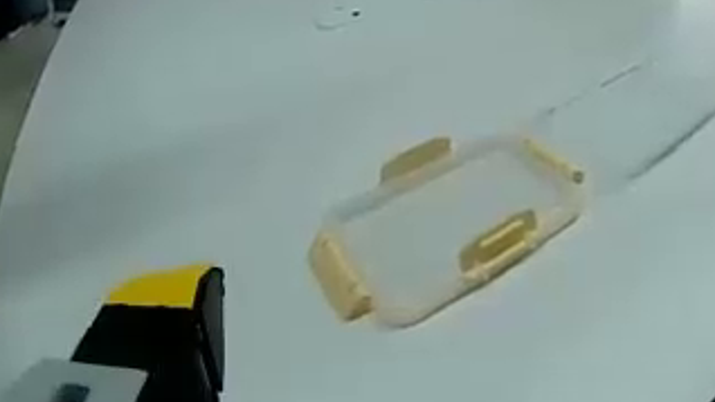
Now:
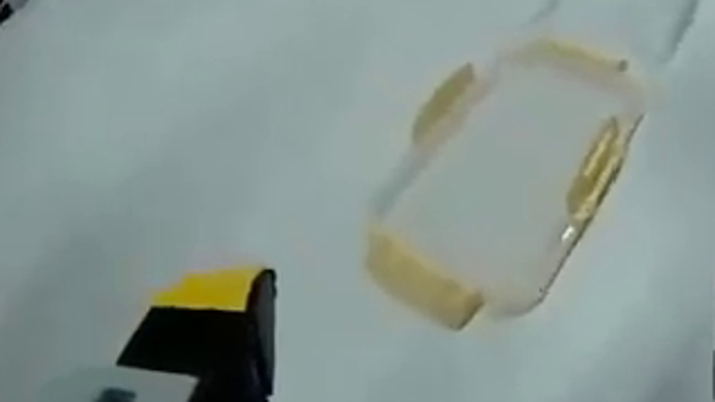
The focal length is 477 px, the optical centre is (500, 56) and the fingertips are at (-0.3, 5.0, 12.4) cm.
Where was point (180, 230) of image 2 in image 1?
[186, 195]
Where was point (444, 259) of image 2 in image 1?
[357, 267]
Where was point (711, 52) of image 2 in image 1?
[671, 184]
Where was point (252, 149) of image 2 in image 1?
[267, 152]
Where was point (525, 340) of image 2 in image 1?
[396, 347]
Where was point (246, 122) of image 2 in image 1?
[273, 131]
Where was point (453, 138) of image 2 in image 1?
[414, 191]
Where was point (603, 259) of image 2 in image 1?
[480, 314]
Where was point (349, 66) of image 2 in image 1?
[369, 112]
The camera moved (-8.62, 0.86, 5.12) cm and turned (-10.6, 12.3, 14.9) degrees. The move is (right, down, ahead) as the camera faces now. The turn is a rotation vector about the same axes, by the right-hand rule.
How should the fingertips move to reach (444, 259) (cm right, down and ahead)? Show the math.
Match in image 1: (357, 267)
Lens distortion: noticeable, but triangulation still works here
With the camera's turn undone = (357, 267) rotated by (10.6, -12.3, -14.9) degrees = (303, 223)
Disparity in x = 303 - 444 = -141 px
Pixels from centre = 303 - 500 = -197 px
Depth = (focal length * move right - pixels from centre * move ahead) / disparity = (477 * (-8.62) - (-197) * 5.12) / (-141) = (-4111.74 - (-1008.64)) / (-141) = -3103.1 / (-141) = 22.0 cm
Right of the camera ≈ -2.8 cm
Down from the camera ≈ 10.0 cm
Offset = (right, down, depth) - fingertips = (-2.8, 10.0, 22.0) - (-0.3, 5.0, 12.4) = (-2.5, 5.0, 9.6) cm
Between the fingers? no
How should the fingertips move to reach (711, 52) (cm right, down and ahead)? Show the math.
Match in image 1: (671, 184)
Lens distortion: noticeable, but triangulation still works here
With the camera's turn undone = (671, 184) rotated by (10.6, -12.3, -14.9) degrees = (574, 58)
Disparity in x = 574 - 711 = -137 px
Pixels from centre = 574 - 500 = 74 px
Depth = (focal length * move right - pixels from centre * move ahead) / disparity = (477 * (-8.62) - 74 * 5.12) / (-137) = (-4111.74 - 378.88) / (-137) = -4490.62 / (-137) = 32.8 cm
Right of the camera ≈ 15.7 cm
Down from the camera ≈ -0.3 cm
Offset = (right, down, depth) - fingertips = (15.7, -0.3, 32.8) - (-0.3, 5.0, 12.4) = (16.0, -5.3, 20.4) cm
Between the fingers? no
